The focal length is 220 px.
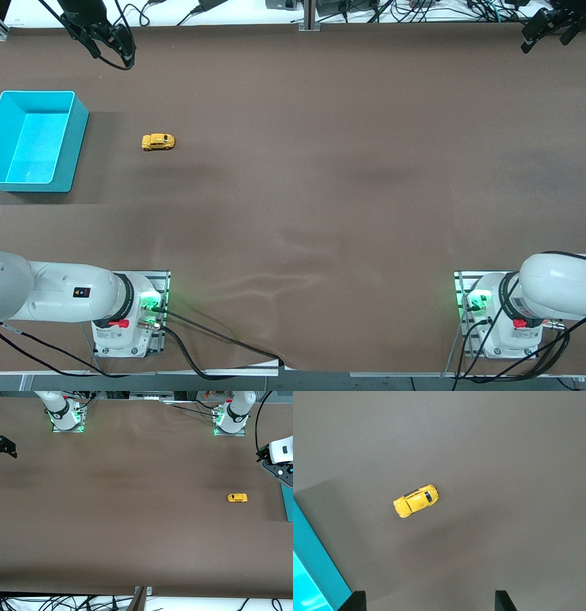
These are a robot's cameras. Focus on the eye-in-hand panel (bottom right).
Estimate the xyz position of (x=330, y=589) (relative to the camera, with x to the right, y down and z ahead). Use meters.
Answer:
(-0.255, 0.206, 0.505)

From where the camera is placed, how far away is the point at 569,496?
52.8 centimetres

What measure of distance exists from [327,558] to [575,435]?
66.1 centimetres

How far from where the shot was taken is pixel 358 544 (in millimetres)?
549

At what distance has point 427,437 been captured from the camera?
492mm

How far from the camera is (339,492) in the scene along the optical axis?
51.7cm

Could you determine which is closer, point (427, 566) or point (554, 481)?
point (554, 481)

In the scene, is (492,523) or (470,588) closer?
(492,523)

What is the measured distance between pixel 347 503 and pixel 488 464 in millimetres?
343

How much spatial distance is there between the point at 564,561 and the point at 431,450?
45.4 cm

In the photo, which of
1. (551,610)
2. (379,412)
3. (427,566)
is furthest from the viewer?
(551,610)

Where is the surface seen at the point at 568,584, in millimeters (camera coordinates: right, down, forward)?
(360, 232, 587)

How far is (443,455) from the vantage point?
1.647ft

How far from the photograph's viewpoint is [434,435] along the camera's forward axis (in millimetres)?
492

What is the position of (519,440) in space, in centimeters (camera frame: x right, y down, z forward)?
(18.2, -13.6, 49.6)

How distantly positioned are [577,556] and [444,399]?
52.0cm

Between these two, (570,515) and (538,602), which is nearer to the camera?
(570,515)

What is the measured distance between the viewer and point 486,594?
59.0 cm

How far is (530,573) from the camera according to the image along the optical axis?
577 millimetres

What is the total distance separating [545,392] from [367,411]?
38.4 centimetres

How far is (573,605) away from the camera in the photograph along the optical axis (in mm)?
605

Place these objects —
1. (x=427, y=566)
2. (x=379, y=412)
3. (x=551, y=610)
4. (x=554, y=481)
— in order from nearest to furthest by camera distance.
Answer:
(x=379, y=412) < (x=554, y=481) < (x=427, y=566) < (x=551, y=610)

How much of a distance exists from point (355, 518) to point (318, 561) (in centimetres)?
13.0
